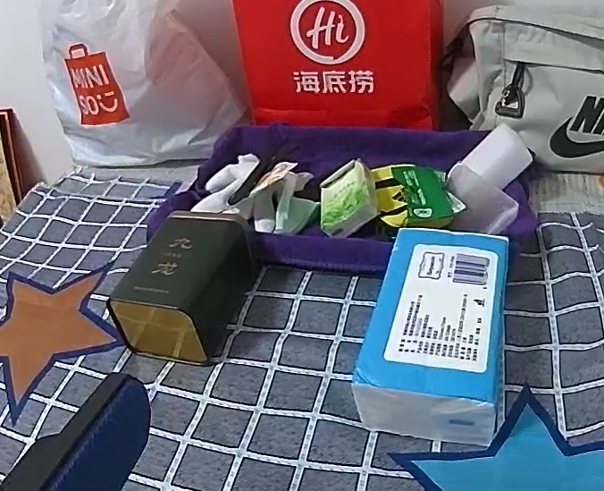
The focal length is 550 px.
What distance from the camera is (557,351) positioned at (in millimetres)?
380

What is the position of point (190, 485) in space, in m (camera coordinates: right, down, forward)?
(-0.079, 0.160, 0.342)

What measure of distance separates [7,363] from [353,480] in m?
0.329

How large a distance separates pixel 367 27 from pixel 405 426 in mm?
419

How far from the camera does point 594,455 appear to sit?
29.7 centimetres

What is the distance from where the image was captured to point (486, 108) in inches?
23.22

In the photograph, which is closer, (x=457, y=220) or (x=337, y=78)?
(x=457, y=220)

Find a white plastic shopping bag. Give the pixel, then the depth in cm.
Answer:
(115,42), 56.6 cm

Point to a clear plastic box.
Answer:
(486,194)

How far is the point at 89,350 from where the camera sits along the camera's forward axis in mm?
453

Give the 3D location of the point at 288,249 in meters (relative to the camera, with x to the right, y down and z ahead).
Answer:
(-0.012, 0.003, 0.487)

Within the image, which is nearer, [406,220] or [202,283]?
[202,283]

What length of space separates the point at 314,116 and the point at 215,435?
16.10 inches

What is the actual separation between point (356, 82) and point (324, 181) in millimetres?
133

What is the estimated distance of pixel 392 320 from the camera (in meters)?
0.363

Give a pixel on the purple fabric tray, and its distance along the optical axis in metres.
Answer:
[227,152], 0.640 metres

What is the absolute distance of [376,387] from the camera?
32.4cm

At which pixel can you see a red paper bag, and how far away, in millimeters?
(339,24), 572 millimeters

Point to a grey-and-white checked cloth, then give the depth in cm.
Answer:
(285, 471), 34.3 cm

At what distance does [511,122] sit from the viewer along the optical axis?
1.855 ft

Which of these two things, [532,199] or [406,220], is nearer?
[406,220]

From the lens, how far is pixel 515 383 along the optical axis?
36.9cm
